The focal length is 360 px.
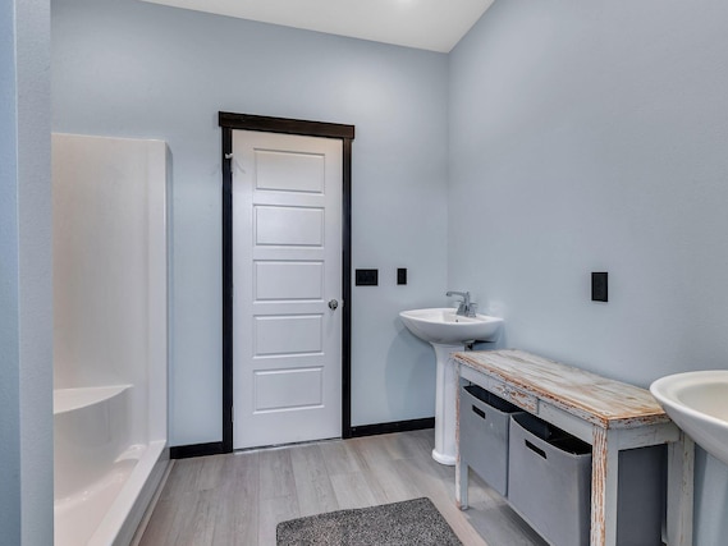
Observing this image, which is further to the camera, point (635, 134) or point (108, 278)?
point (108, 278)

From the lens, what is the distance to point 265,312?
2.33 metres

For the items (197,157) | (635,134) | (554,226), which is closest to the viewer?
(635,134)

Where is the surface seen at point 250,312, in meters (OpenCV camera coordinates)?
(-0.73, 0.25, 2.30)

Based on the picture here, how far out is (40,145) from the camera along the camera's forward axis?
2.56 feet

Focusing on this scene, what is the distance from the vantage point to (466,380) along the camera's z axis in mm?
1796

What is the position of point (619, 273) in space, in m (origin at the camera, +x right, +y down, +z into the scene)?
(0.97, 0.00, 1.41)

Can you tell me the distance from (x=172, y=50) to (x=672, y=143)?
252 centimetres

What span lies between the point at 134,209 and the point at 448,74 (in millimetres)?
2270

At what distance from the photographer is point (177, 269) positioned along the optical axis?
7.13ft

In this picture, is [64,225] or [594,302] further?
[64,225]

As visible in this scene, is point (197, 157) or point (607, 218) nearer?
point (607, 218)

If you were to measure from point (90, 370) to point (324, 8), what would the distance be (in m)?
2.45

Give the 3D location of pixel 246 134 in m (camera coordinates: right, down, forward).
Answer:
(-0.74, -0.87, 2.27)

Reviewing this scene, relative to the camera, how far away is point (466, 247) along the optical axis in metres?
2.44

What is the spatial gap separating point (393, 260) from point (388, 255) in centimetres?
5

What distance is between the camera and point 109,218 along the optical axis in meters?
1.97

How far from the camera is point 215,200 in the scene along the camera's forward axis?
87.6 inches

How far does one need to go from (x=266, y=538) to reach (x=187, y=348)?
1141 mm

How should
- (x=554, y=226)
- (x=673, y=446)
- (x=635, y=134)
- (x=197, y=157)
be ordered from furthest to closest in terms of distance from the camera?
(x=197, y=157), (x=554, y=226), (x=635, y=134), (x=673, y=446)

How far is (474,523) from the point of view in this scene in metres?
1.66

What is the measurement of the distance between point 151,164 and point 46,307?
1.46 metres

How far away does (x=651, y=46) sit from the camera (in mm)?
1283
